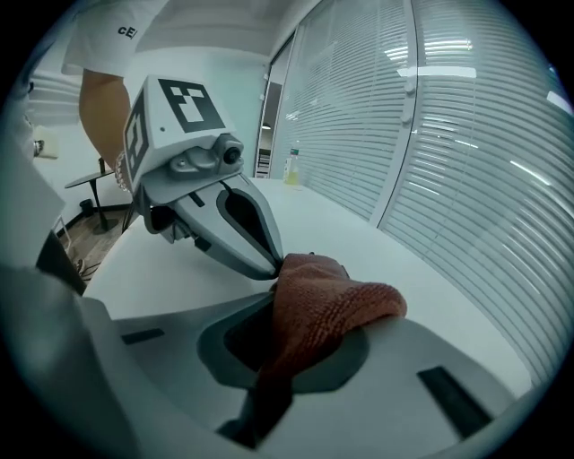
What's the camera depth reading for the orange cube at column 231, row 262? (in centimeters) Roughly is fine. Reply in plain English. I can't spot any orange cube.
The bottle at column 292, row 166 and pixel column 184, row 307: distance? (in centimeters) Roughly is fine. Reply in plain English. The Euclidean distance from the bottle at column 292, row 166 to pixel column 184, row 307 measures 67 cm.
